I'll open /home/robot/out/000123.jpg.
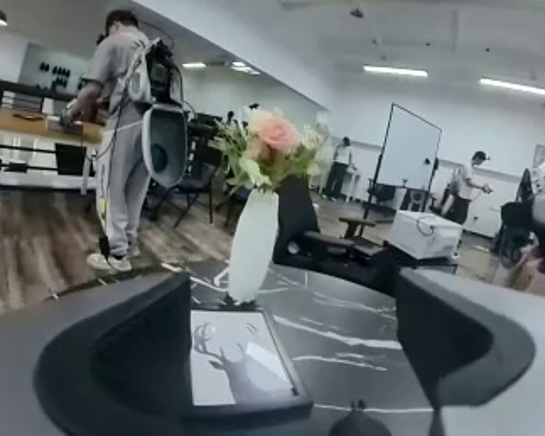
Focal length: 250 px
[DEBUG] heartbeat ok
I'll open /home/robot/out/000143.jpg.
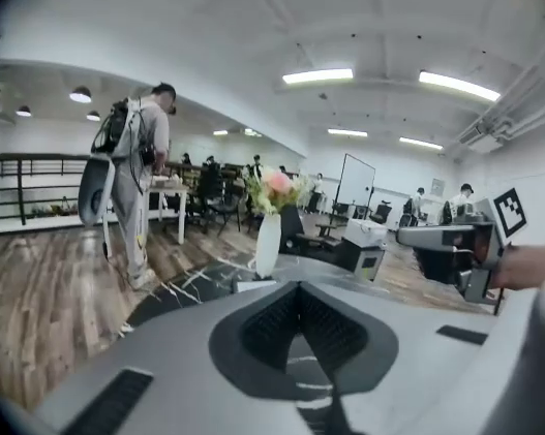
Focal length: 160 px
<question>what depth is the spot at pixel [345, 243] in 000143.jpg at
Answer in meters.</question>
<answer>About 1.72 m.</answer>
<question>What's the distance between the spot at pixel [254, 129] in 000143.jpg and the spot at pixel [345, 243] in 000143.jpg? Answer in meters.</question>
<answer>About 3.45 m.</answer>
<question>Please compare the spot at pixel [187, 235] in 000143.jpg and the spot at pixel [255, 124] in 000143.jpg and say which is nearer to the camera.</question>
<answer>The spot at pixel [187, 235] in 000143.jpg.</answer>
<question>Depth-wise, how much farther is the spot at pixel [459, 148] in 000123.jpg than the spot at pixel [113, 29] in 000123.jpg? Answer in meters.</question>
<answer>About 3.05 m.</answer>
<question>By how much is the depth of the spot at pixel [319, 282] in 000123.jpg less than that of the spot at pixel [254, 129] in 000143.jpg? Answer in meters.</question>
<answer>3.02 m.</answer>
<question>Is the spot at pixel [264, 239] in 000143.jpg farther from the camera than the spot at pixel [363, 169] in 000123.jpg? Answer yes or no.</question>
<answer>No.</answer>
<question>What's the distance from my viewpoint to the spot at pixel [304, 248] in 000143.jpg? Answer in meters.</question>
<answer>About 1.44 m.</answer>
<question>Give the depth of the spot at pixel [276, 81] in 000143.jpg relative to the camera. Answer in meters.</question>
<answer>About 3.17 m.</answer>
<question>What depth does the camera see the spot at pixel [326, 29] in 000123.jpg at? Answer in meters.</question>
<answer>About 3.90 m.</answer>
